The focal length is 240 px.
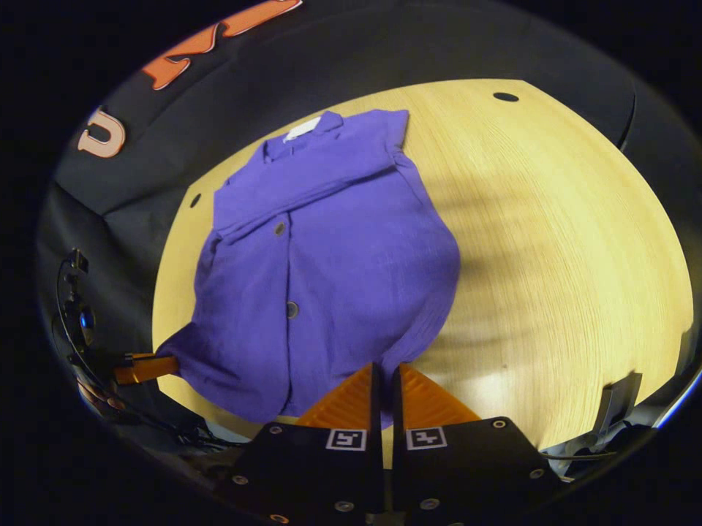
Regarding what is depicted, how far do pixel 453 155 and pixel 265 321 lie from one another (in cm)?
34.4

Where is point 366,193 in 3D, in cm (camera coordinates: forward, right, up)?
(28.3, 1.8, 10.0)

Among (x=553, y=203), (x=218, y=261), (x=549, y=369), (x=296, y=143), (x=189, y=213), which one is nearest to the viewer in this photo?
(x=549, y=369)

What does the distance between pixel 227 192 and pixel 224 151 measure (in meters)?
0.256

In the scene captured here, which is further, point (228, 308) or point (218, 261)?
point (218, 261)

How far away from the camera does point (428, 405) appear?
84mm

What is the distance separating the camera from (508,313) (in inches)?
6.90

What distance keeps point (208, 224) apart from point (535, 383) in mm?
625

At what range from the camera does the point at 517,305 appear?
174mm

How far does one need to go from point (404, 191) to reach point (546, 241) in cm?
17.6

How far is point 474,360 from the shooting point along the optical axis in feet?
0.567

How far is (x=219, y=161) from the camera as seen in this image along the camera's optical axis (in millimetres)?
580

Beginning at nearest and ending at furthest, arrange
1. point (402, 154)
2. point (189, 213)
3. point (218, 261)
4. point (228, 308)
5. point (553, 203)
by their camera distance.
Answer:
point (553, 203) < point (402, 154) < point (228, 308) < point (218, 261) < point (189, 213)

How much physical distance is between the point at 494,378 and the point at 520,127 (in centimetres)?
40.5

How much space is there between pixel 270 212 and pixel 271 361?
8.95 inches

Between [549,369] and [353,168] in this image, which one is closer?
[549,369]

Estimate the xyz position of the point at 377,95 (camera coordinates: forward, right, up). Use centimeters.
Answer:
(41.4, 4.6, 44.8)

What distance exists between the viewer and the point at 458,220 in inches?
9.03

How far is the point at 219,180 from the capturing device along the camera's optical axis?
0.532 metres

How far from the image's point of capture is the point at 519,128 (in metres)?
0.240

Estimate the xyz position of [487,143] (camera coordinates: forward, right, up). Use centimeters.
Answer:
(25.2, 18.8, 19.8)

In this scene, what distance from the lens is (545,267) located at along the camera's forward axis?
0.567 feet

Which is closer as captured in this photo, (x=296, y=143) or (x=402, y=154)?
(x=402, y=154)
